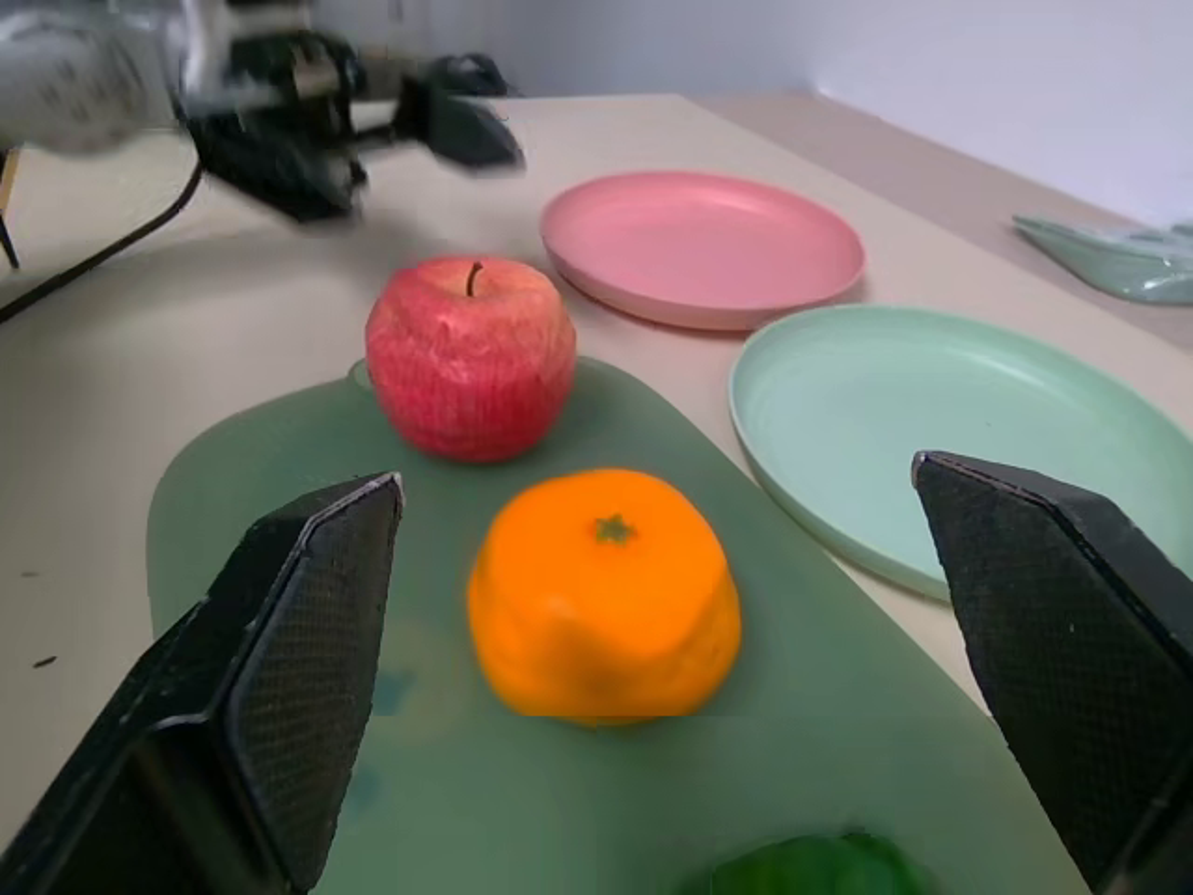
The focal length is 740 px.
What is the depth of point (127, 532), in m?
0.25
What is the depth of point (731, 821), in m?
0.19
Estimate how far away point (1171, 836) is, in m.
0.06
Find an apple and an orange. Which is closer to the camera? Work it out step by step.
Apple: pixel (470, 336), depth ≈ 24.7 cm
Orange: pixel (603, 595), depth ≈ 18.3 cm
Compare the depths: 18.3 < 24.7
Closer to the camera: orange
